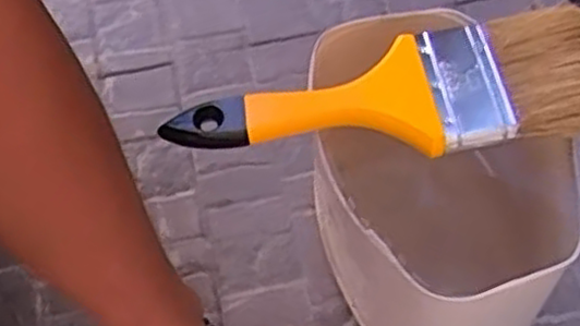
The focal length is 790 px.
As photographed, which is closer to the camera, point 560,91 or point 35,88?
point 35,88

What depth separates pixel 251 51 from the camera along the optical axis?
66.1 centimetres

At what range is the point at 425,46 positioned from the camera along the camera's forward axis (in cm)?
41.9

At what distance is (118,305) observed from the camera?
1.272 feet

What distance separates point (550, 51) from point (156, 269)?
234 millimetres

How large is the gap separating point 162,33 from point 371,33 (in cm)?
26.0

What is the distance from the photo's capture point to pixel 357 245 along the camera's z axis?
0.415m

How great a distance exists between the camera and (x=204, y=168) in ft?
1.980

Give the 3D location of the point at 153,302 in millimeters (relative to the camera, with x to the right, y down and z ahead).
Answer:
(-69, 70, 397)

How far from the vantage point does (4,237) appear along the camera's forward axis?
0.346 m

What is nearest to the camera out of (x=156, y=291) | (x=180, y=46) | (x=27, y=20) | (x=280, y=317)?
(x=27, y=20)

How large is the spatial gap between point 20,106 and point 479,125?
0.725 feet

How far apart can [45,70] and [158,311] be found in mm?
143

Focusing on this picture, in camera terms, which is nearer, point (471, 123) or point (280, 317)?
point (471, 123)

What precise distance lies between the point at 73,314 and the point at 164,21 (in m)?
0.268

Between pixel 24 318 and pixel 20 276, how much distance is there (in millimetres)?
35

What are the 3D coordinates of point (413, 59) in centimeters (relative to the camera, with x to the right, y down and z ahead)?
(6.5, -5.5, 41.8)

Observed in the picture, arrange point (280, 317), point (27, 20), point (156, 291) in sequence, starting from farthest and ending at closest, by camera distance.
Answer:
point (280, 317)
point (156, 291)
point (27, 20)

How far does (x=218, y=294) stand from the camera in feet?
1.824

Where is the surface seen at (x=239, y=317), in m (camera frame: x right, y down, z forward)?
(-0.035, 0.106, 0.545)

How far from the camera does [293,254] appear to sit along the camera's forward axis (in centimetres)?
57.6

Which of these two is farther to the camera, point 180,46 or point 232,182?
point 180,46

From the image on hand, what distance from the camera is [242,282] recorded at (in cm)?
56.1
